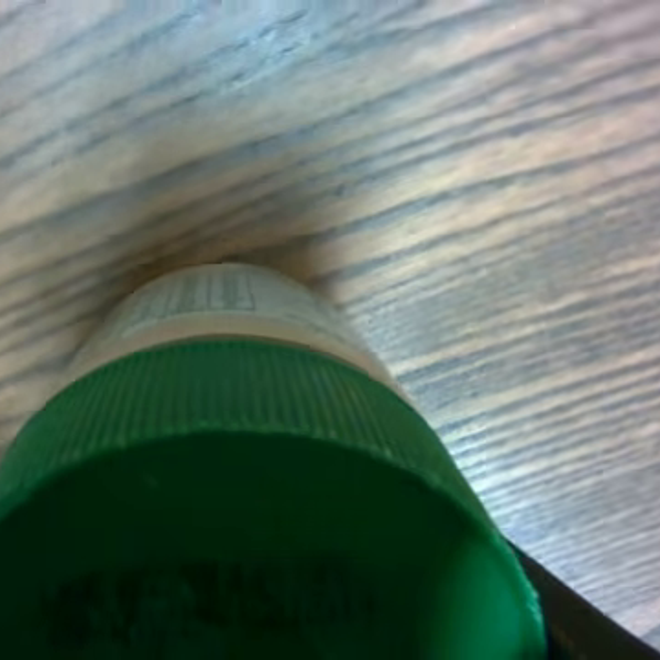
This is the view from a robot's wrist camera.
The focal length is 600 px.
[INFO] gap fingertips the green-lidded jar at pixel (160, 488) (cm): 4.6
